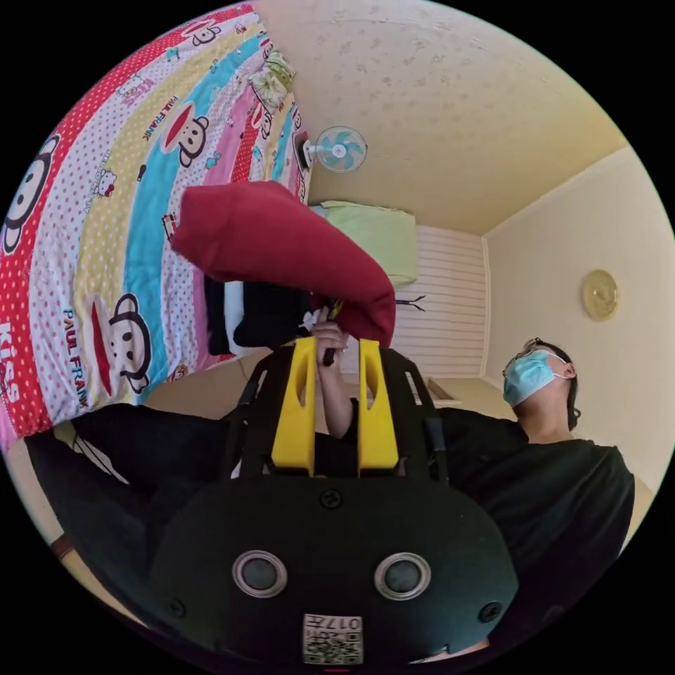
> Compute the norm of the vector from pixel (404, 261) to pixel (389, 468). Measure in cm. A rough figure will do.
255 centimeters
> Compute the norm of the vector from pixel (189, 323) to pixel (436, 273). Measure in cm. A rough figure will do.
270 centimeters
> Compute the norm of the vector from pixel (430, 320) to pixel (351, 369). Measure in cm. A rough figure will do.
128 centimeters
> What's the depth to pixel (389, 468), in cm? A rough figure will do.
6 centimeters
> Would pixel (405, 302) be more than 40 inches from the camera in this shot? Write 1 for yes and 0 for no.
1
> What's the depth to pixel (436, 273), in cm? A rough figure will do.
237 centimeters
